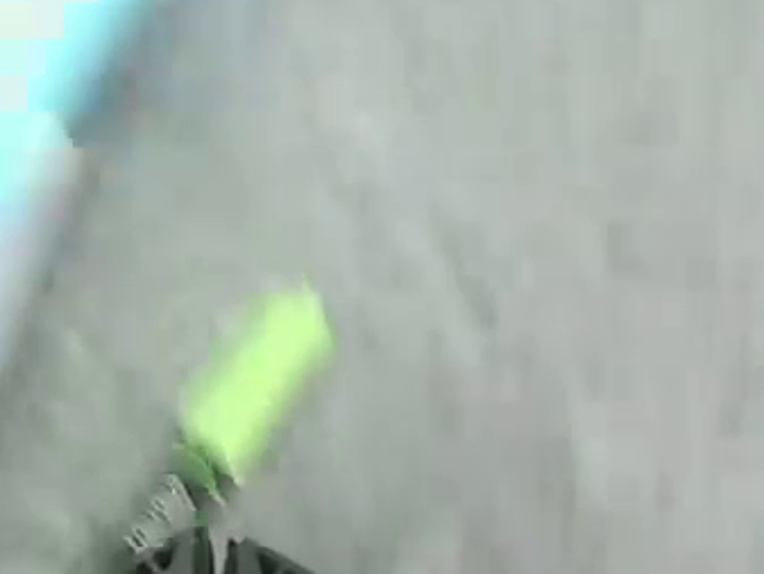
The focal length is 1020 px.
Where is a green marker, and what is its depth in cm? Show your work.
Position in the image: (243, 395)
Edges: (187, 398), (264, 450)
Apparent span = √((264 − 187)² + (450 − 398)²) = 93 px
Real span ≈ 1.8 cm
Depth = focal length × real span / apparent span = 1020 × 1.8 / 93 = 19.7 cm
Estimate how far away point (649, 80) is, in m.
0.27
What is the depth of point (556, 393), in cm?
23.3
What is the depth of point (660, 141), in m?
0.27
